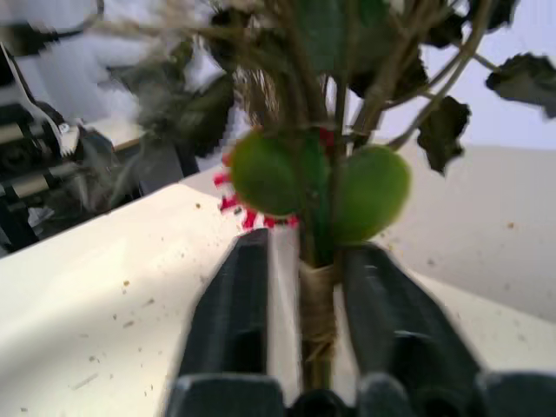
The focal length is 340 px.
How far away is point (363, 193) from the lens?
3.56 inches

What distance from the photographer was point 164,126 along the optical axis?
0.116 m

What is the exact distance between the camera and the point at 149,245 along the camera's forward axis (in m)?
0.537

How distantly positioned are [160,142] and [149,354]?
0.272 meters

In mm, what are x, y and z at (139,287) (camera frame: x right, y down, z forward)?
(-171, 103, 435)

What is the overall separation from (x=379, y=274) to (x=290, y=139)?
41mm

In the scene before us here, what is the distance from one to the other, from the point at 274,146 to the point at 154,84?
0.055 metres

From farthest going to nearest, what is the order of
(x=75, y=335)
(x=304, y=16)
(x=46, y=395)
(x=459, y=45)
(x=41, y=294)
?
(x=41, y=294) → (x=75, y=335) → (x=46, y=395) → (x=459, y=45) → (x=304, y=16)

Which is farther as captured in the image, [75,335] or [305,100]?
[75,335]

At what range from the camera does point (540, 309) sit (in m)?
0.294

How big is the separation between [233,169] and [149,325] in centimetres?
32.4

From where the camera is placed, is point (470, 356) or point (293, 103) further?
point (293, 103)

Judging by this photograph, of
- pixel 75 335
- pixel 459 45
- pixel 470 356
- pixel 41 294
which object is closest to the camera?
pixel 470 356

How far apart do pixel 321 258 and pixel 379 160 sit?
0.100 feet

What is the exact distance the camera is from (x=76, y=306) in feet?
1.396

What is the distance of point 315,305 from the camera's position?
0.098 meters

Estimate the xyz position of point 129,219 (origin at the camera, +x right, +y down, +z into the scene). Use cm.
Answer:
(-27.5, 2.3, 65.0)

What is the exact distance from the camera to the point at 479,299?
0.316m

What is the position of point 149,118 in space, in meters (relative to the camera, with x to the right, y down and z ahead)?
(-0.042, -0.030, 0.117)

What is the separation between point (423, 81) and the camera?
105 mm

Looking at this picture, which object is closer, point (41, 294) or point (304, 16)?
point (304, 16)

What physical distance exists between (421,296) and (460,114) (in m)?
0.114

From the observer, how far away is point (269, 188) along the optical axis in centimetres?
9.5
